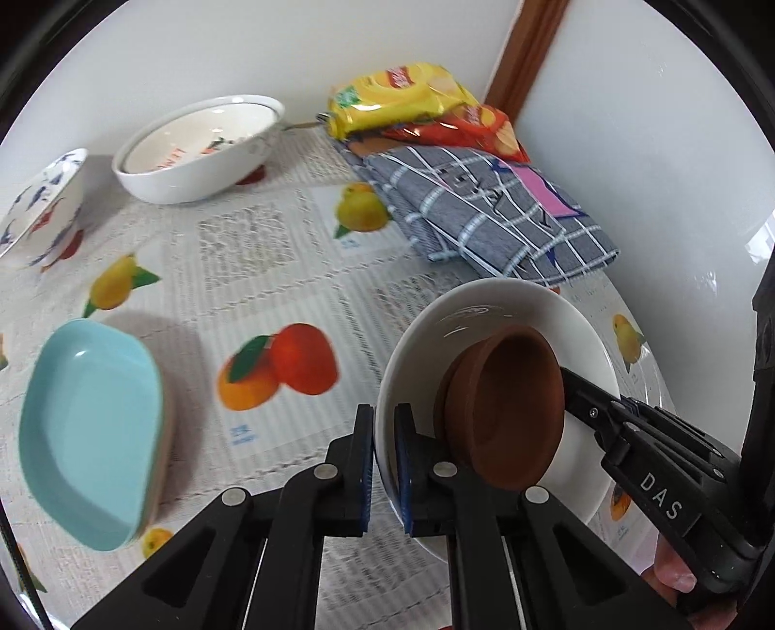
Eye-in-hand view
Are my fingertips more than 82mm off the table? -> No.
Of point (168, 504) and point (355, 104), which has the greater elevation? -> Point (355, 104).
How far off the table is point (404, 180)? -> About 45mm.
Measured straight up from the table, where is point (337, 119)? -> About 40mm.
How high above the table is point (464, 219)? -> About 55mm.
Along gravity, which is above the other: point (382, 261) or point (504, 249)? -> Point (504, 249).
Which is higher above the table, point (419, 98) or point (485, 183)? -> Point (419, 98).
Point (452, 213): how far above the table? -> About 52mm.
